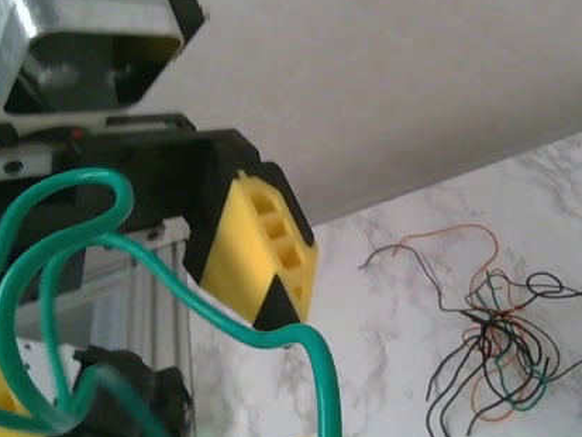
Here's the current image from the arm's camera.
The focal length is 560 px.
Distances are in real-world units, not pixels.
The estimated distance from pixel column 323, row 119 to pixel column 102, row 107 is 52.9 cm.
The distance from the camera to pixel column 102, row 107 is 17.9 cm.
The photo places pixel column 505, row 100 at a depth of 72.2 cm.
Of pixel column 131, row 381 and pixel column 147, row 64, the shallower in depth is pixel column 147, row 64.
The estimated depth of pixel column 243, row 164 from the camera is 22.1 cm.
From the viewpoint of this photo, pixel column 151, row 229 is 23.3 cm away.
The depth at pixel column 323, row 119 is 69.2 cm.
